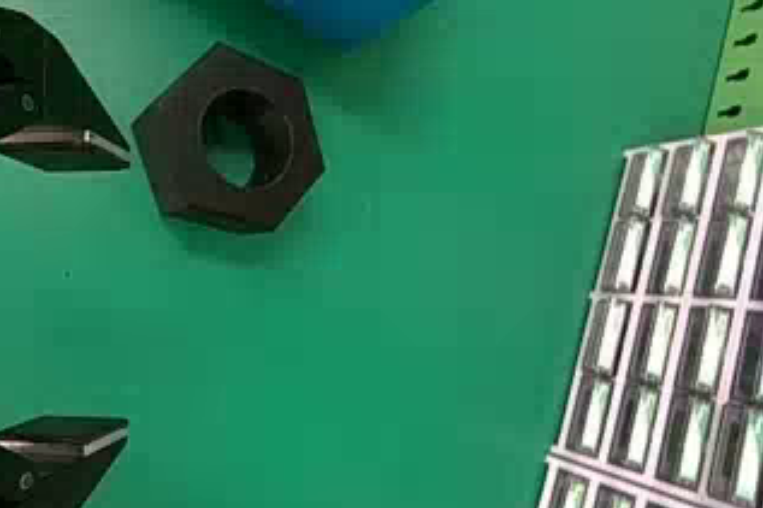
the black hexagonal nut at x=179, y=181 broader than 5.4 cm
yes

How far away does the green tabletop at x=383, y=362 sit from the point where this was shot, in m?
Depth: 0.387 m.

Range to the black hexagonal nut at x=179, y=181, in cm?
25.2 cm from the camera.

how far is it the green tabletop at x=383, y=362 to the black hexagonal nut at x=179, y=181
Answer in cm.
About 20.2 cm.

